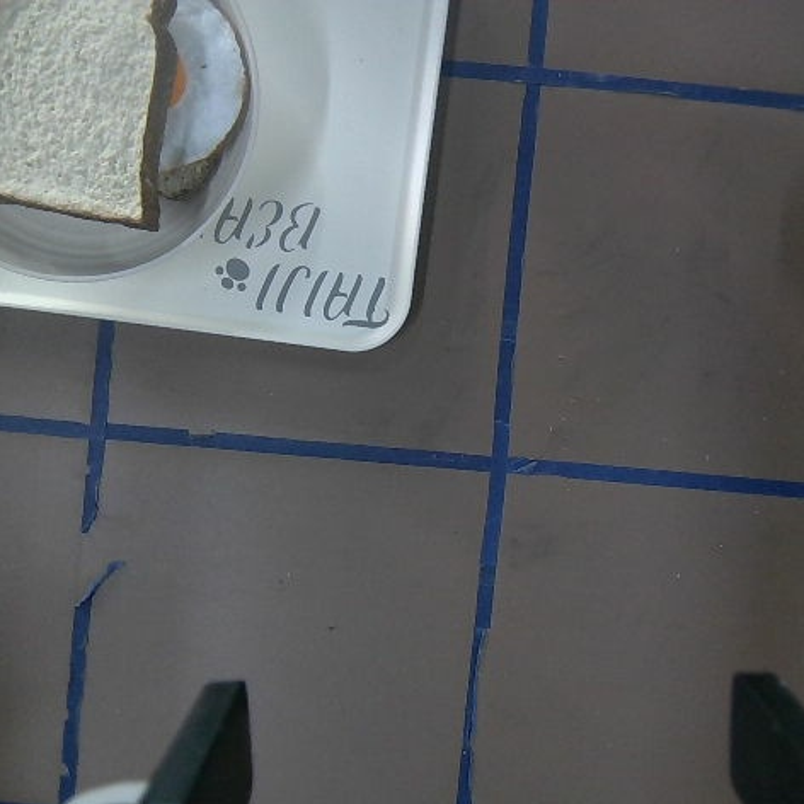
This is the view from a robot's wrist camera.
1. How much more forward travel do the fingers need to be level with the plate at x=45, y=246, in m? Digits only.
0.322
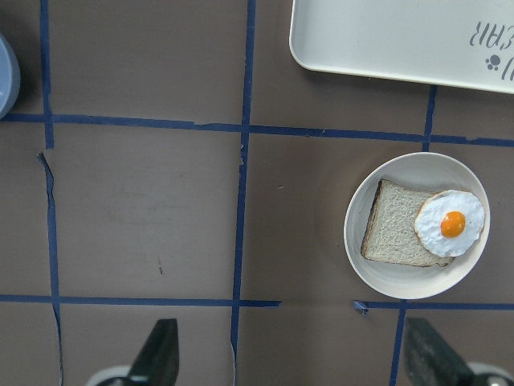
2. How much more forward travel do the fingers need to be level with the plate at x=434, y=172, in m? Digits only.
0.341
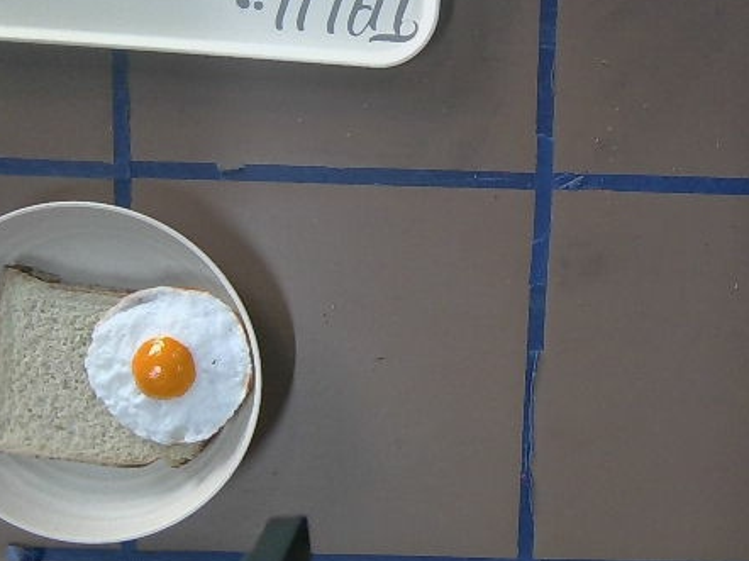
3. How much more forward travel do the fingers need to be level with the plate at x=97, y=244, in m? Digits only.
0.297
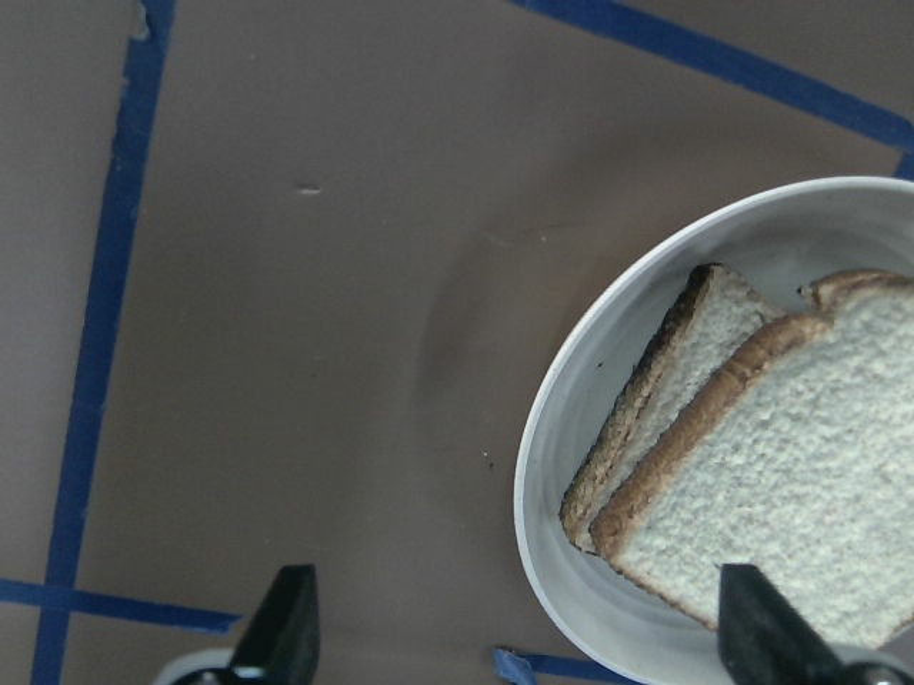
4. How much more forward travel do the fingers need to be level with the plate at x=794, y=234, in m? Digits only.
0.069
